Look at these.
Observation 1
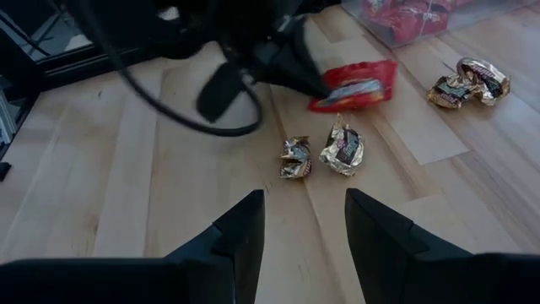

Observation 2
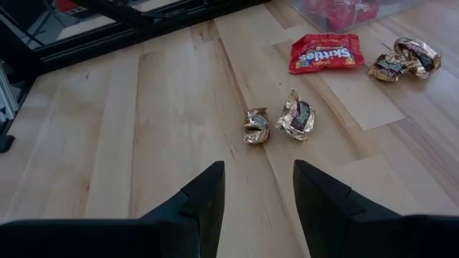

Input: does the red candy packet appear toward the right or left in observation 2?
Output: right
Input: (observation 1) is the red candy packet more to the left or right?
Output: right
